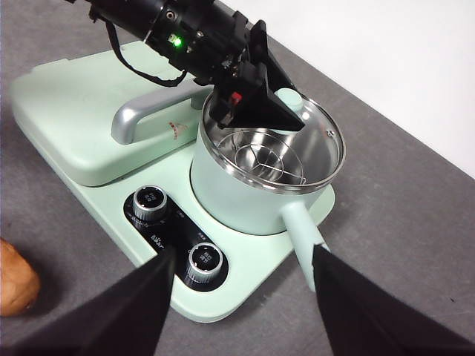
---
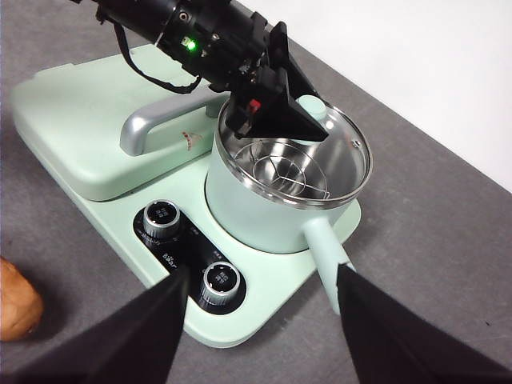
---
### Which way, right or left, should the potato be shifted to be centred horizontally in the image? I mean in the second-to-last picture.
Right.

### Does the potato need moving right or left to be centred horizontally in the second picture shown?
Right.

